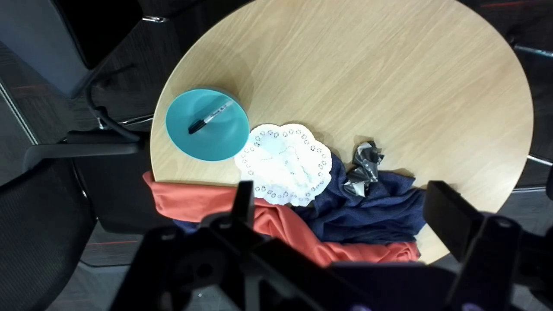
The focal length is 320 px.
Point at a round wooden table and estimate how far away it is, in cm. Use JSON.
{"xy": [389, 77], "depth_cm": 65.3}
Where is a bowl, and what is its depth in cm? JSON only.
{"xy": [216, 146], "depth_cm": 71.0}
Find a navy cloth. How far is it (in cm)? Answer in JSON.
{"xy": [367, 215], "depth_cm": 83.8}
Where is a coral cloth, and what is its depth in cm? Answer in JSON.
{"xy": [194, 201], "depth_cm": 81.7}
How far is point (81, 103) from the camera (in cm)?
146.9
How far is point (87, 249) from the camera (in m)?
2.079
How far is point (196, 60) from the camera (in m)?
0.629
